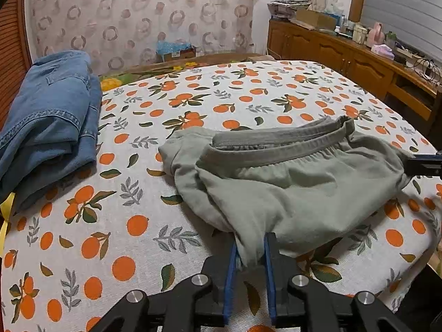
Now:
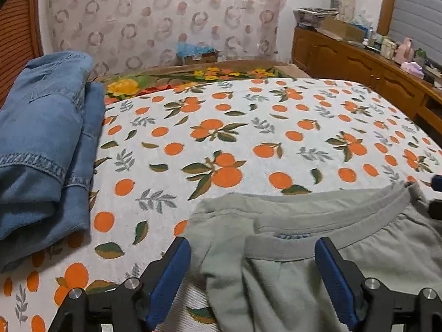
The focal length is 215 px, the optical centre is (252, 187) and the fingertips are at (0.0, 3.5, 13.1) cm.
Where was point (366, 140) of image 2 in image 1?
[308, 99]
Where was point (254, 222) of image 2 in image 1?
[208, 140]
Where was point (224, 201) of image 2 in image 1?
[189, 130]
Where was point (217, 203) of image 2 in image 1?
[184, 131]
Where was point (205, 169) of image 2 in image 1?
[178, 122]
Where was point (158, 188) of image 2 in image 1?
[145, 135]
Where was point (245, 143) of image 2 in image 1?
[208, 105]
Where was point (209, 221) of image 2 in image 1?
[178, 141]
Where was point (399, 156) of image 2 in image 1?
[338, 109]
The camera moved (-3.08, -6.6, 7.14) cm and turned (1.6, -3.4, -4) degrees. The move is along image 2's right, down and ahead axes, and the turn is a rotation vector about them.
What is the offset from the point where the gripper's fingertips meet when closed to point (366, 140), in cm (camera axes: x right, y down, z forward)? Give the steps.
Same point in image 1: (308, 99)
Lens distortion: too large to triangulate
Depth by eye: about 25.1 cm
Right of the camera: about 15.1 cm
Down from the camera: about -6.2 cm
From the fingertips = (right, down, depth) - fingertips = (15.1, -6.2, 25.1) - (0.0, 3.5, 13.1) = (15.1, -9.7, 12.0) cm
Would closing now pinch that exact spot? no
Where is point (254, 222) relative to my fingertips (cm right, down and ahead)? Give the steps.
Same point in image 1: (208, 140)
Lens distortion: small
Without the rotation = (208, 140) rotated by (-1.6, 3.4, 4) degrees = (224, 144)
Shift in y = 144 - 222 = -78 px
Pixels from centre = 144 - 187 = -43 px
Depth = (focal length * move down - pixels from centre * move ahead) / shift = (215 * (-6.6) - (-43) * 7.14) / (-78) = (-1419 - (-307.02)) / (-78) = -1111.98 / (-78) = 14.3 cm
Right of the camera = (x - centre x) * depth / focal length = (254 - 252) * 14.3 / 215 = 0.1 cm
Down from the camera = (y - centre y) * depth / focal length = (222 - 187) * 14.3 / 215 = 2.3 cm
From the fingertips = (right, down, depth) - fingertips = (0.1, 2.3, 14.3) - (0.0, 3.5, 13.1) = (0.1, -1.2, 1.2) cm
Would closing now pinch that exact spot? maybe
